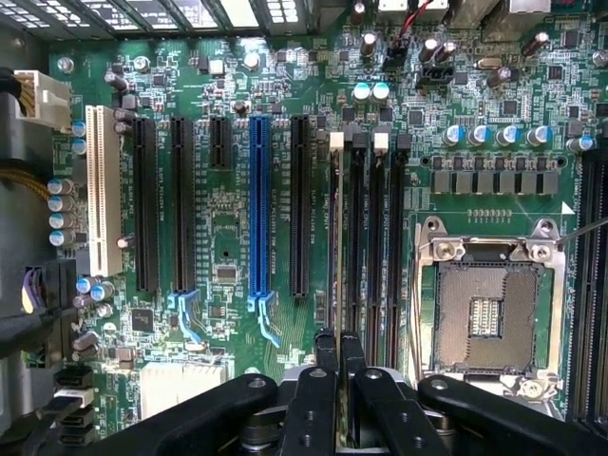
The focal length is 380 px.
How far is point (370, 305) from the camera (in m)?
0.19
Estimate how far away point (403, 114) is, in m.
0.19
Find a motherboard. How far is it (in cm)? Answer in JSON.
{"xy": [372, 176], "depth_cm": 18.6}
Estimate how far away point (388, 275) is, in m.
0.19
